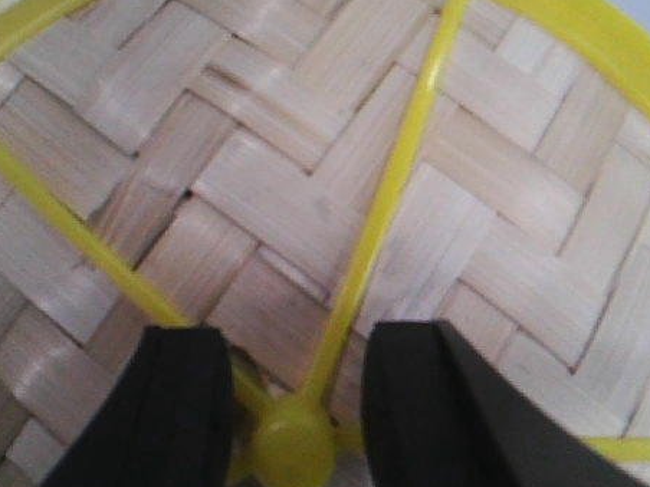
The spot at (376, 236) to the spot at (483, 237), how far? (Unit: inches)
0.8 inches
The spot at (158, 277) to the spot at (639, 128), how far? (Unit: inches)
4.0 inches
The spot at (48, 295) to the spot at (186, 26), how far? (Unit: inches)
2.4 inches
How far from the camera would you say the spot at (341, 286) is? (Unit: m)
It's about 0.131 metres away.
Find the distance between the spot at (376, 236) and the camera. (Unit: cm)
About 13.4 centimetres from the camera.
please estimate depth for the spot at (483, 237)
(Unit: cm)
About 13.8 centimetres.
